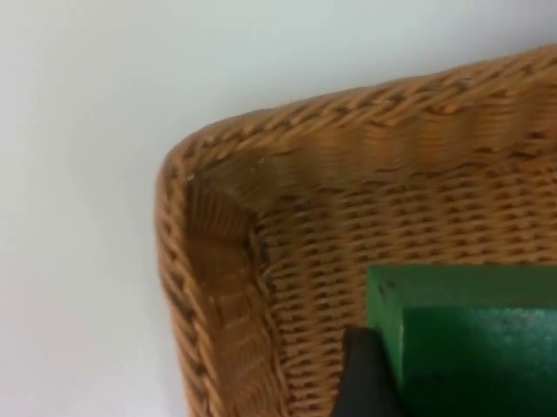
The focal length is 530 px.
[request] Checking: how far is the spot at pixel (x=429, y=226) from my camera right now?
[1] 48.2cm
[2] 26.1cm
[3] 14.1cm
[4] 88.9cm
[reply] [2] 26.1cm
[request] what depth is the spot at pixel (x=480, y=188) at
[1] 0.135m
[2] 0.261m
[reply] [2] 0.261m
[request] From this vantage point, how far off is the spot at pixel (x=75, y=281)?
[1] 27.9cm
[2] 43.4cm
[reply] [1] 27.9cm
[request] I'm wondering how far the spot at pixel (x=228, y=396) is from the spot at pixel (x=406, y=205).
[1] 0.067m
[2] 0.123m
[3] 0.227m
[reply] [2] 0.123m
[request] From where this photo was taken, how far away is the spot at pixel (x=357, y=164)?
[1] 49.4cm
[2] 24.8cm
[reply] [2] 24.8cm
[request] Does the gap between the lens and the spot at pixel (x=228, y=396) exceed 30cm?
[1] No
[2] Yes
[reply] [1] No
